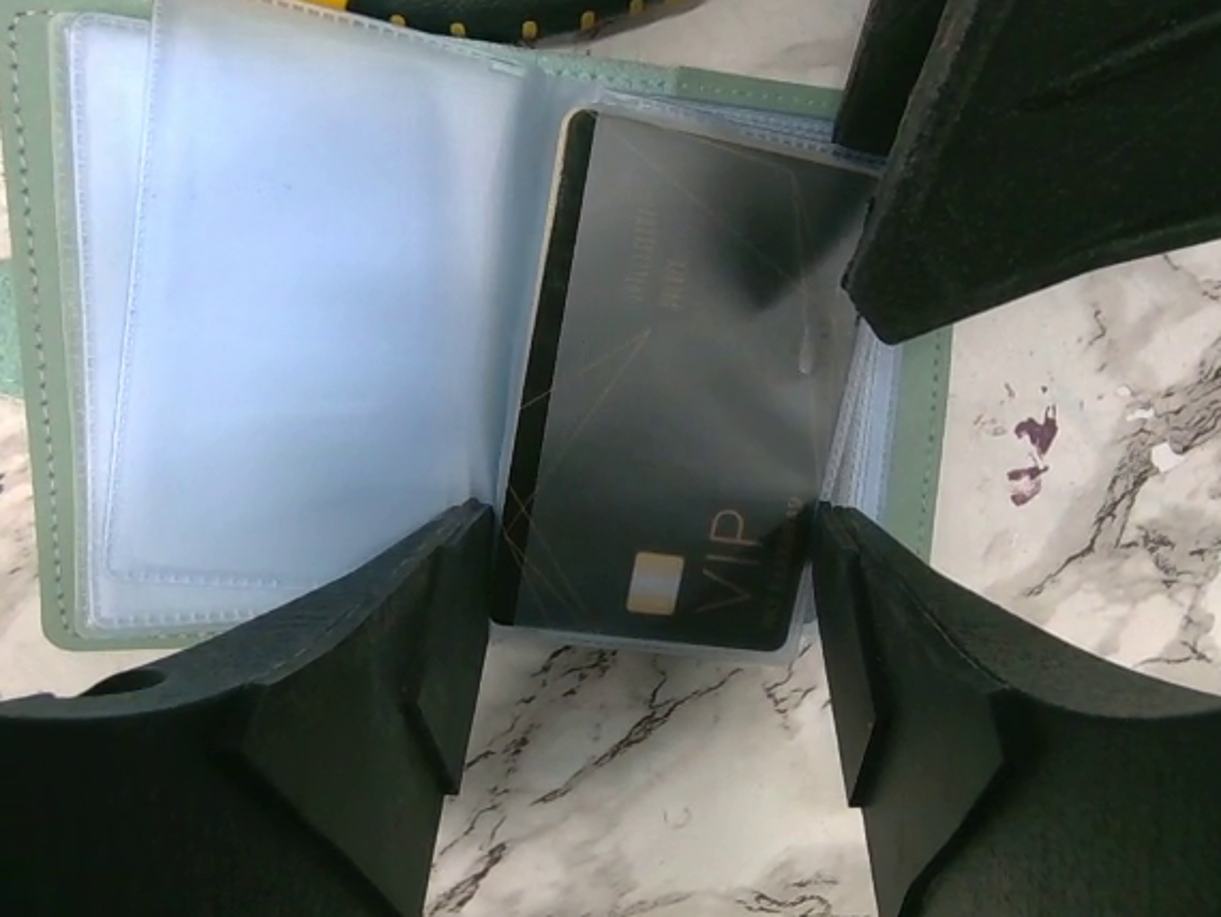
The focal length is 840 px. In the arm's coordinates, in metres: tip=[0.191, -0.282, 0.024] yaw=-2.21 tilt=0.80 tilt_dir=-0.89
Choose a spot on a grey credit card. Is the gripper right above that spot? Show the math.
Grey credit card: pixel (697, 318)
Spot straight below the gripper: (654, 526)
Offset right in the image ~ 0.006 m
Offset up in the image ~ 0.037 m
Image right, in the arm's axes = (cos(yaw), sin(yaw)) = (cos(-2.21), sin(-2.21)) = (-0.597, -0.803)
Image up, in the arm's axes = (-sin(yaw), cos(yaw)) = (0.803, -0.597)
Move = offset right * image right + offset up * image up = 0.006 * (-0.597, -0.803) + 0.037 * (0.803, -0.597) = (0.026, -0.027) m
New position = tip + move = (0.191, -0.282) + (0.026, -0.027) = (0.217, -0.309) m
Length of the move = sqrt(0.026**2 + (-0.027)**2) = 0.037 m
Lined up (within 0.02 m)? 0.037 >= 0.02, so no
